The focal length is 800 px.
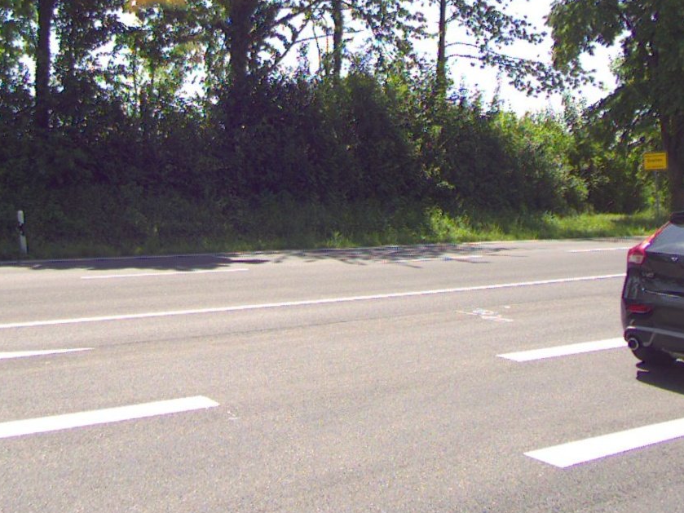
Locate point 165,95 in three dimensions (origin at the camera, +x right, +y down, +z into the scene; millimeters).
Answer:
(-5271, -4610, 23275)

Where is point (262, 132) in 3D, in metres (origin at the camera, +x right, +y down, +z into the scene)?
(-2.40, -3.60, 24.07)

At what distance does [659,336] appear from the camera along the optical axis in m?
5.87

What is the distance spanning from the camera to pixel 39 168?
18654mm

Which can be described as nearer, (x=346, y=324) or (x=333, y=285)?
(x=346, y=324)

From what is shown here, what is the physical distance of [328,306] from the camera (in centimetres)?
934

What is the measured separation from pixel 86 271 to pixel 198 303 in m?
3.49

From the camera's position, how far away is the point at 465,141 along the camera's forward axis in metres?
31.0

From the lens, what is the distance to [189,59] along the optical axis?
88.2 feet

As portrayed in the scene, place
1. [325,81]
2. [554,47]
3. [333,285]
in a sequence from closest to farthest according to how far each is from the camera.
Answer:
[333,285]
[325,81]
[554,47]

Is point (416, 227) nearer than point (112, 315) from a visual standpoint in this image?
No

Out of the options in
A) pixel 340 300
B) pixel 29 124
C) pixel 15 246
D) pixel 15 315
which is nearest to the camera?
pixel 15 315

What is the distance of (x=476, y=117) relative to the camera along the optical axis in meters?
31.2

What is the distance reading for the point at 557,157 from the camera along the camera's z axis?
37.2 metres

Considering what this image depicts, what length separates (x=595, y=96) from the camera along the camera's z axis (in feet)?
119

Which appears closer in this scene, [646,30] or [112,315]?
[112,315]

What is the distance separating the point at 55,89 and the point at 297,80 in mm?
8634

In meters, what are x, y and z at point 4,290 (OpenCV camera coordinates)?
(-4.10, 0.43, 9.36)

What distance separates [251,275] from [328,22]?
1672 cm

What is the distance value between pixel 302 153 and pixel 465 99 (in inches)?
410

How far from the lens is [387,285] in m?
11.3

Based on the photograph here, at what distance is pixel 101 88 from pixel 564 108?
28.2 m

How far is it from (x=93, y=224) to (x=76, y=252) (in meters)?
3.95
